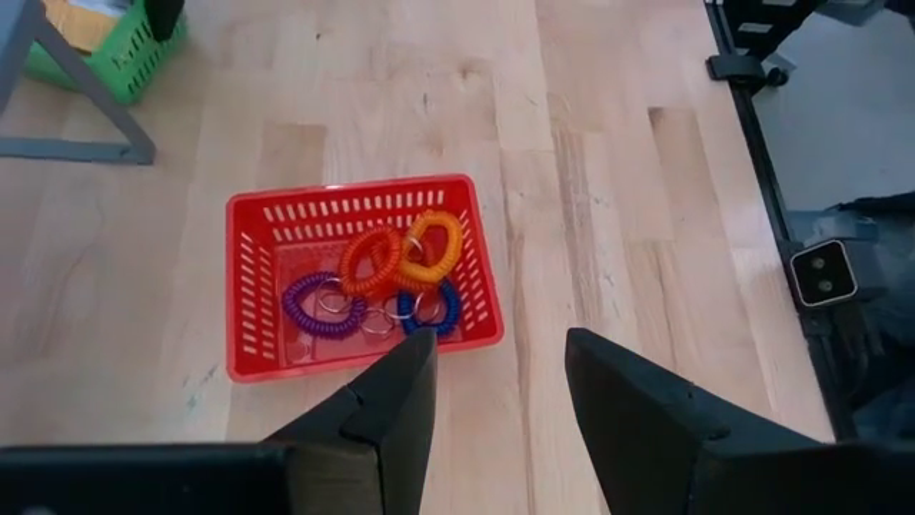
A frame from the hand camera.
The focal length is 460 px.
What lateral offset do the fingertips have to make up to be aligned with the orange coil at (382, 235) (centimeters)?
Looks like 6.6 centimeters to the left.
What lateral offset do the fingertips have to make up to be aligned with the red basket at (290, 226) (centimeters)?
Looks like 12.5 centimeters to the left.
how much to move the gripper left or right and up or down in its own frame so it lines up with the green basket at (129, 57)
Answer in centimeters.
Move the gripper 25.5 centimeters to the left and 8.2 centimeters up.
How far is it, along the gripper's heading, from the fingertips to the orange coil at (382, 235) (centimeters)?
About 21.2 centimeters.
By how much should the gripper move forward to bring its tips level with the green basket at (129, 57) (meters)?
The green basket at (129, 57) is 0.270 meters ahead.
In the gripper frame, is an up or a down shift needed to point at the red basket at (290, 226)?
For pointing at the red basket at (290, 226), the required vertical shift in the end effector's frame is down.
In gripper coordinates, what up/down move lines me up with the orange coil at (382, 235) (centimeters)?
In the gripper frame, the vertical correction needed to align with the orange coil at (382, 235) is 3.7 centimeters down.
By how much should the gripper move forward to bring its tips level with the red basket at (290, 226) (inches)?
Estimated 8.0 inches.
